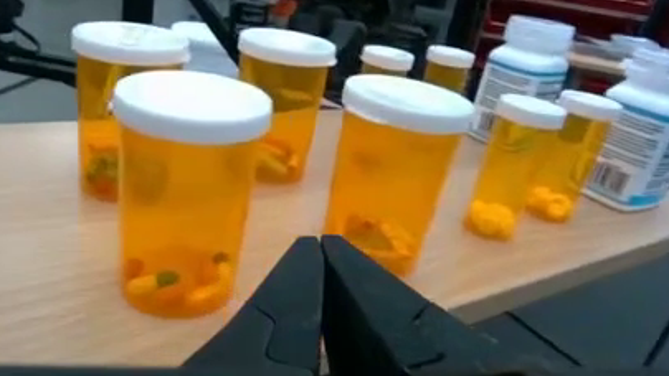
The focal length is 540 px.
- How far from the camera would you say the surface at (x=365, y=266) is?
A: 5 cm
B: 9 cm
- B: 9 cm
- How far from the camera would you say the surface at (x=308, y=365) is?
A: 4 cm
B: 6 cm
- B: 6 cm
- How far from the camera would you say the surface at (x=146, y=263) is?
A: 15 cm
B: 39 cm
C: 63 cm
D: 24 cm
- A: 15 cm
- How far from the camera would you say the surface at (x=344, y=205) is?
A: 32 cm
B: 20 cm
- B: 20 cm
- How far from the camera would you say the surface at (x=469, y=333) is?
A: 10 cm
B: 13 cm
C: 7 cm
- C: 7 cm
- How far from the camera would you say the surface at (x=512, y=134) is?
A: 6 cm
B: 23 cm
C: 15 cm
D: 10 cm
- B: 23 cm
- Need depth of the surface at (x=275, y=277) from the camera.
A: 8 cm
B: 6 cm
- A: 8 cm
